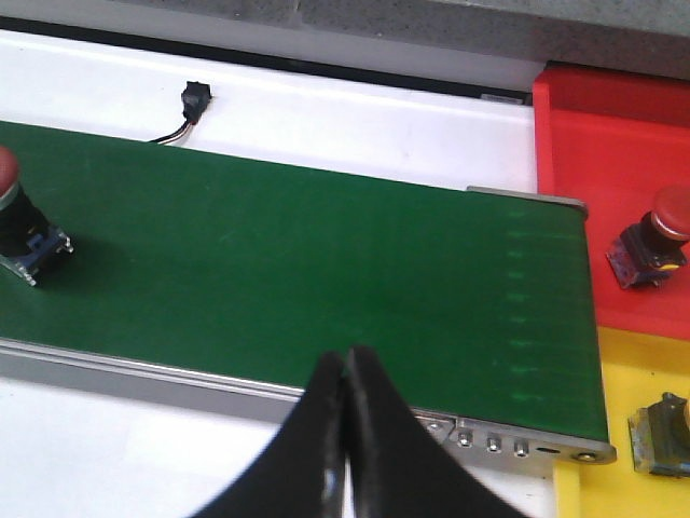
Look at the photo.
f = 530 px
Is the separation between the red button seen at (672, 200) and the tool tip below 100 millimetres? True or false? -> False
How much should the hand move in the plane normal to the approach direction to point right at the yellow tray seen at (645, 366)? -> Right 196 millimetres, down 127 millimetres
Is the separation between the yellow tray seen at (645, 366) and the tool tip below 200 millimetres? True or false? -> False
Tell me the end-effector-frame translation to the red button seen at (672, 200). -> Right 205 millimetres, down 21 millimetres, forward 232 millimetres
